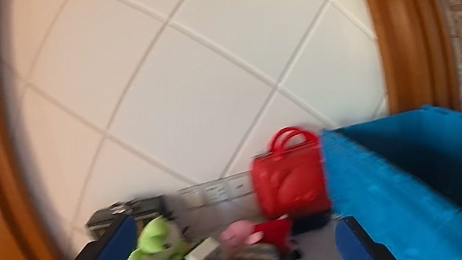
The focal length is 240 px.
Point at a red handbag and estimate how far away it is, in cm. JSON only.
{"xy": [289, 176], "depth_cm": 67.9}
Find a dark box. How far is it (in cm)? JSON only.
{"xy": [148, 207], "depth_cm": 71.1}
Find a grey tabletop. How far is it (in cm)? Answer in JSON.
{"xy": [313, 234], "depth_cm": 65.3}
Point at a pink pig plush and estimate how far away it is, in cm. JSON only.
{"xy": [239, 233], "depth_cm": 62.2}
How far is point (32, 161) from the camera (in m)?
0.69
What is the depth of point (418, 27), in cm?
64.0
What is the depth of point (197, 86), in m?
0.74
